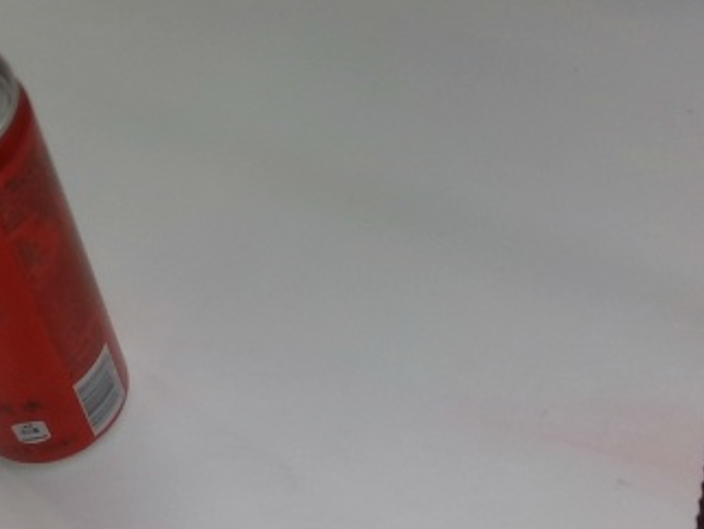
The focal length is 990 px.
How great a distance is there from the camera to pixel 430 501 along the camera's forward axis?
336 millimetres

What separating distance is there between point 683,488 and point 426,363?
0.093 m

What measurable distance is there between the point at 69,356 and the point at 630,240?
0.755ft

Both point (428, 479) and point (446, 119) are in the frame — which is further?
point (446, 119)

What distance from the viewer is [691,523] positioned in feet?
1.096

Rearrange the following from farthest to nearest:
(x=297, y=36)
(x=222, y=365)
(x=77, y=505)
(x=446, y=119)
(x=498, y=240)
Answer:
1. (x=297, y=36)
2. (x=446, y=119)
3. (x=498, y=240)
4. (x=222, y=365)
5. (x=77, y=505)

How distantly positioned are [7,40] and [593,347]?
1.020 ft

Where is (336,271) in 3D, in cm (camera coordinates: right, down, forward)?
(-0.6, 0.3, 39.5)

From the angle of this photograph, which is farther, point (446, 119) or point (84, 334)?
point (446, 119)

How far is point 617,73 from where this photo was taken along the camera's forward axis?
467mm

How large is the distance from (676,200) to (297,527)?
0.682ft

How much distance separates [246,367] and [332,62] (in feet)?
0.570

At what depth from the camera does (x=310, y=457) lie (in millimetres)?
345

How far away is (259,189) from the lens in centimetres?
42.1

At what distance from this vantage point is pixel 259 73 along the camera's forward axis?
1.531 feet

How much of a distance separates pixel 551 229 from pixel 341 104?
113 mm

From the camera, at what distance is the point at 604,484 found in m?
0.342

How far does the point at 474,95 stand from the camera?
459mm

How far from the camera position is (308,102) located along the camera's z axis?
0.454 metres

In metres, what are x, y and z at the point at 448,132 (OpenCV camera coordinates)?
(0.042, -0.058, 0.443)

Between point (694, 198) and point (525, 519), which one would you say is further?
point (694, 198)

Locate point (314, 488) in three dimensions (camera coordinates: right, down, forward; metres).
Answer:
(-0.013, 0.076, 0.338)

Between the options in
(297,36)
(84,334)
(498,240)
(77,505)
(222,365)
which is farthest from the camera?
(297,36)
